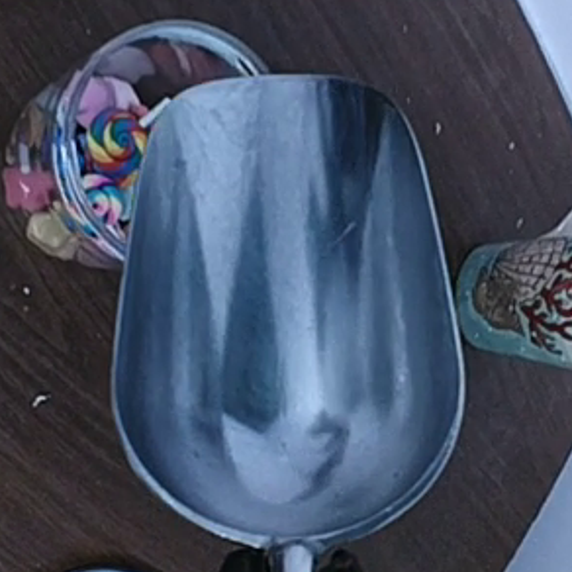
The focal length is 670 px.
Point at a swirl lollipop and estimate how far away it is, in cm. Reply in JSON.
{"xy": [118, 138], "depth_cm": 26.2}
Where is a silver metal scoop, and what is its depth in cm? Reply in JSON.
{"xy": [257, 441], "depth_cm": 9.8}
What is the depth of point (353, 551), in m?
0.380
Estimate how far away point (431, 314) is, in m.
0.108
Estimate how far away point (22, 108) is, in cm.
27.5
